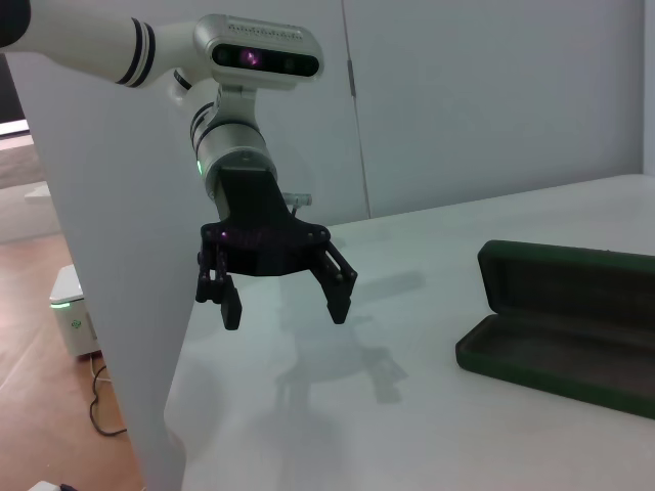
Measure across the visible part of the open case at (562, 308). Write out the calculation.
Physical span ≈ 10.4 cm
Edge pixels: (554, 392), (569, 248)
Span in pixels = sqrt((569 - 554)^2 + (392 - 248)^2) = 145 px
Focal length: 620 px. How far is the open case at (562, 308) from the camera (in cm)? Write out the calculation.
Depth = focal length * physical span / span in pixels = 620 * 10.4 / 145 = 44.5 cm
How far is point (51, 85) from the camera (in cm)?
67.0
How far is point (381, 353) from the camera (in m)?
0.483
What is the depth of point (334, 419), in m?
0.413
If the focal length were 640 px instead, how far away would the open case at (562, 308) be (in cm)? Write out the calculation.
Depth = focal length * physical span / span in pixels = 640 * 10.4 / 145 = 45.9 cm
